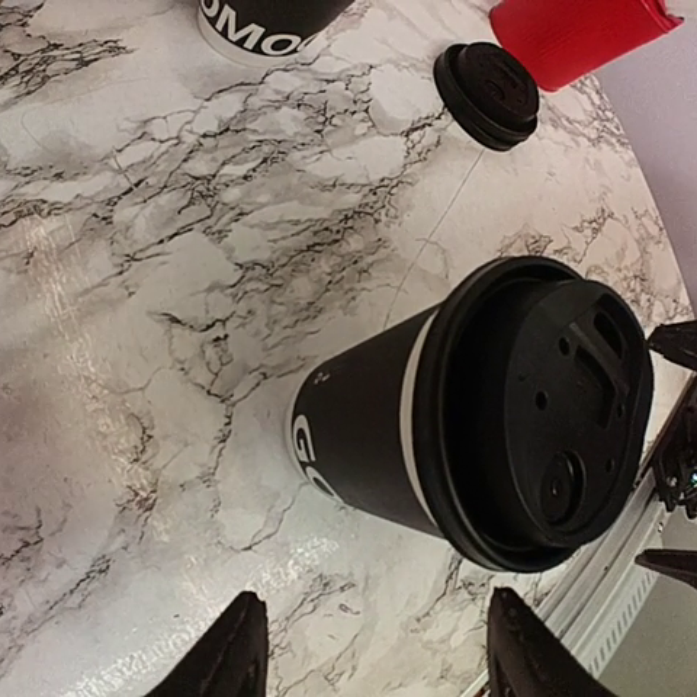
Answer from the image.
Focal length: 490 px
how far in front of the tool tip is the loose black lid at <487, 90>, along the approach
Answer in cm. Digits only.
28.0

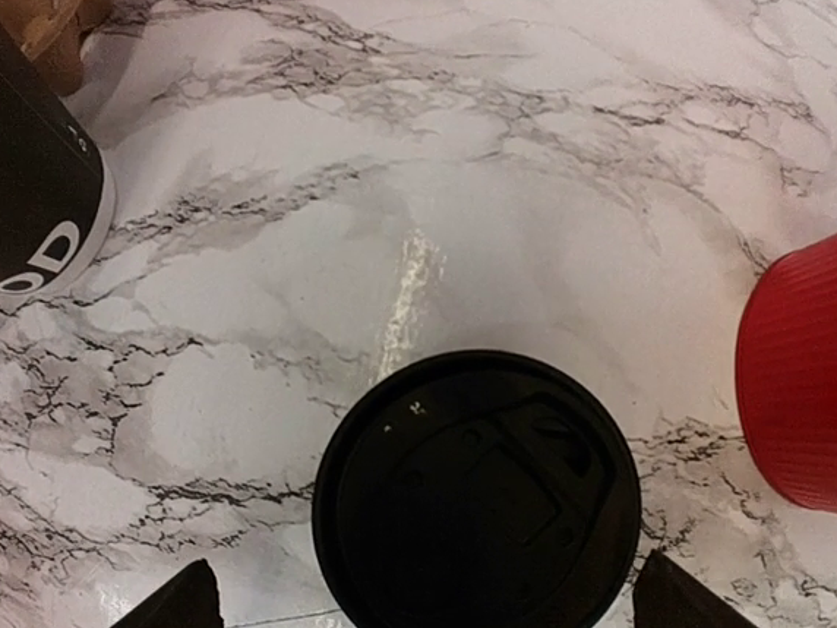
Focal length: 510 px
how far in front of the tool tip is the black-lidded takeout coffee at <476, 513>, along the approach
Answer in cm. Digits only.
2.5

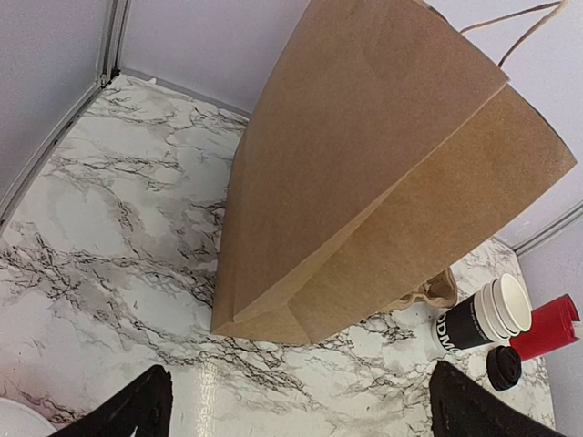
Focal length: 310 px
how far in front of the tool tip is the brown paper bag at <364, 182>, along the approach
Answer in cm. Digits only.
6.6

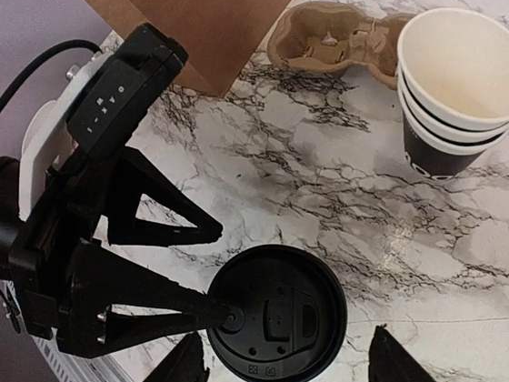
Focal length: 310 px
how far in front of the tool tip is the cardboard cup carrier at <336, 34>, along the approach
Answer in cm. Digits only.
32.5

